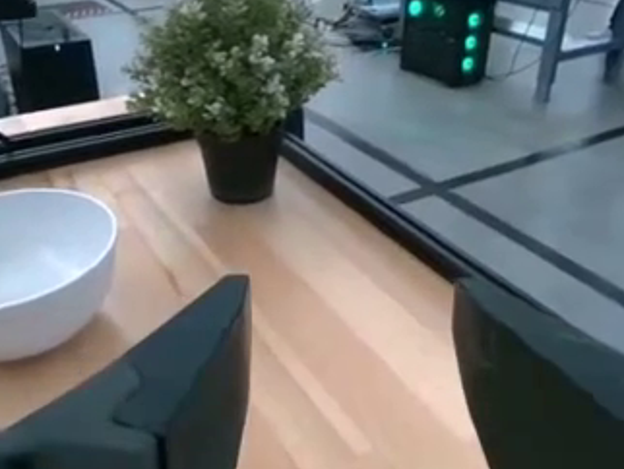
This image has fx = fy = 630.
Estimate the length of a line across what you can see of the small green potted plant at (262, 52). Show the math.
Actual span ≈ 15.2 cm
Endpoints: (192, 130), (304, 7)
Span in pixels = √((304 - 192)² + (130 - 7)²) = 166 px
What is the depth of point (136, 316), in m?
0.476
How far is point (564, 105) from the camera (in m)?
3.189
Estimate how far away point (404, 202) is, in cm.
235.0
